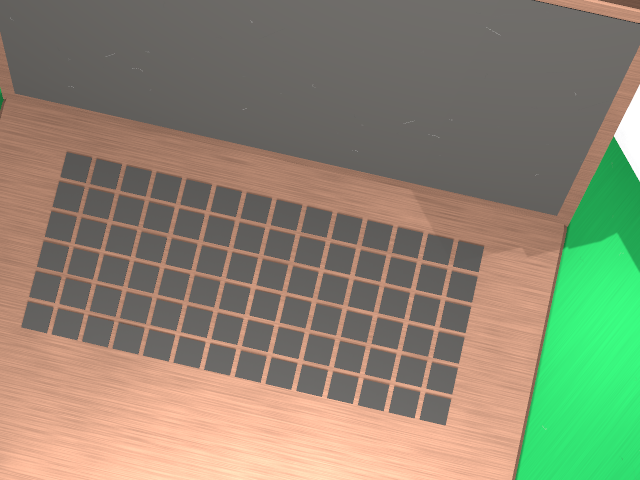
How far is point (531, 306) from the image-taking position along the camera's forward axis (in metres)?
0.86

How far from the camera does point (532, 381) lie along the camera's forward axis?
2.791ft

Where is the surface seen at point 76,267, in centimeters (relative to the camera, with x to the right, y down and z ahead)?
(-14.8, 1.7, 86.0)

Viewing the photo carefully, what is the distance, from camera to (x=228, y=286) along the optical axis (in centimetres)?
85.8

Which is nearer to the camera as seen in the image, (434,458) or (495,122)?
(495,122)

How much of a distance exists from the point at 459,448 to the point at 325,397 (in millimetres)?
86

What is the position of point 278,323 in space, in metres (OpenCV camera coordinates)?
(-0.025, 0.051, 0.856)

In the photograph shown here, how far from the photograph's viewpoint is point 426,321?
855mm

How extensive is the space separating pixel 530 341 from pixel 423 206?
10.5 cm

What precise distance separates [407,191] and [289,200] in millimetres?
73

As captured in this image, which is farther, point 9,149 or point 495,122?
point 9,149

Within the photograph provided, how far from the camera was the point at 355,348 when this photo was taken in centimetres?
85.3

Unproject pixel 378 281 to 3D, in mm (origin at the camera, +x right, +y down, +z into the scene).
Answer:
(36, 25, 859)

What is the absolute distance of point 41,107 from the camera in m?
0.88

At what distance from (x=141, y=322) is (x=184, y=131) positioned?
119 mm

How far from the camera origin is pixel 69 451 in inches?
33.29

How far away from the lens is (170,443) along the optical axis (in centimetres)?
84.6

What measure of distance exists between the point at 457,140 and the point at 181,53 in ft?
0.54

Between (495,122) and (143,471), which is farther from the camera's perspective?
(143,471)

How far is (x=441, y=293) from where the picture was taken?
0.86 m

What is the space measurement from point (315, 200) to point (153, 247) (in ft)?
0.34
